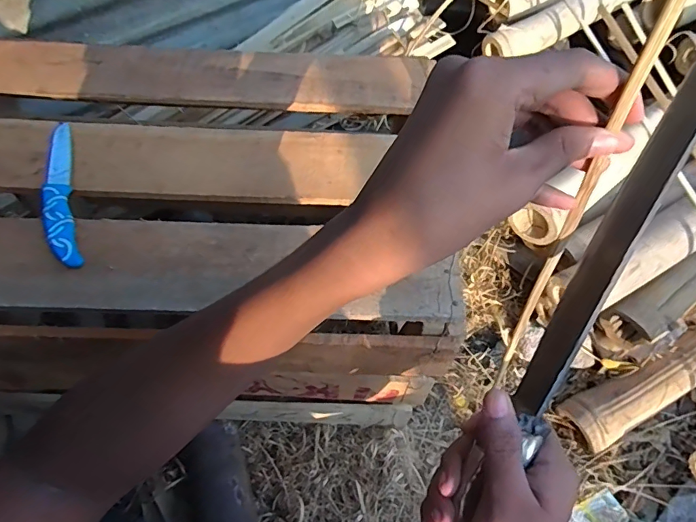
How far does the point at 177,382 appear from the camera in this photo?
0.795 ft

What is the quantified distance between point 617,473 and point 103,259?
71.7 centimetres

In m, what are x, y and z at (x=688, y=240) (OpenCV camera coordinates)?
(0.451, -0.027, 0.574)

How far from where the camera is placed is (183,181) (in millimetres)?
437

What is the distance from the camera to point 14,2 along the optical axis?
76.8 centimetres

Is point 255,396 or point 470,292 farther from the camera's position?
point 470,292

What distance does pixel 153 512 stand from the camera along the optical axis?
0.628m

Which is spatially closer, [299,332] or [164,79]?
[299,332]

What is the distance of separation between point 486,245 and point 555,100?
0.583 metres

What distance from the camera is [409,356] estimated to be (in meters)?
0.383

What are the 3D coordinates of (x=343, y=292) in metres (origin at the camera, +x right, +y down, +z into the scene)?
(-0.002, 0.015, 0.210)

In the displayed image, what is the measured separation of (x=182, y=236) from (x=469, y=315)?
20.62 inches

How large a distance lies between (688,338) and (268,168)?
684mm

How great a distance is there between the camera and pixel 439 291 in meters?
0.371

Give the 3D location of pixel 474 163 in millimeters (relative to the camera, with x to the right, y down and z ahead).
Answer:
(52, -40, 182)

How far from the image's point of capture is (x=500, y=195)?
0.623 ft

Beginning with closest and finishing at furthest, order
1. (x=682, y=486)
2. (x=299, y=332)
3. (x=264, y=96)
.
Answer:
(x=299, y=332), (x=264, y=96), (x=682, y=486)

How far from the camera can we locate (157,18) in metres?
0.861

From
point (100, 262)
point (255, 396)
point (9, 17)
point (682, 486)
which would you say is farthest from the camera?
point (9, 17)

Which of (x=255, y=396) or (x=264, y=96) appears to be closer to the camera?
(x=264, y=96)

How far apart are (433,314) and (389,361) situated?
0.073m

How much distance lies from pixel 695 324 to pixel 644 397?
159 millimetres

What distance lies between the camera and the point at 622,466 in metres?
0.644
